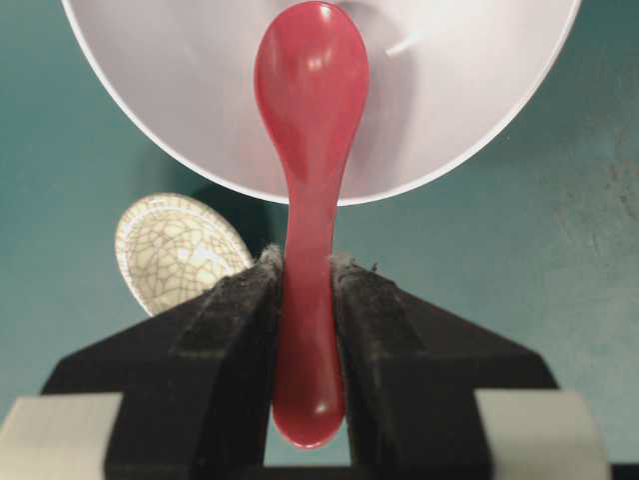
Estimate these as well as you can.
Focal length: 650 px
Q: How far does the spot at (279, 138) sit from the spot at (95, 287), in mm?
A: 199 mm
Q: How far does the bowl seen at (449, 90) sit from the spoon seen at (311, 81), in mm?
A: 57 mm
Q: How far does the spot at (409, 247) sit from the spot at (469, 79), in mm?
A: 95 mm
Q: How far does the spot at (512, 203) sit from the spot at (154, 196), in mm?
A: 147 mm
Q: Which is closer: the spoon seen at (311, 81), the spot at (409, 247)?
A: That's the spoon seen at (311, 81).
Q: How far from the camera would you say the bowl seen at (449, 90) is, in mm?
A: 208 mm or so.
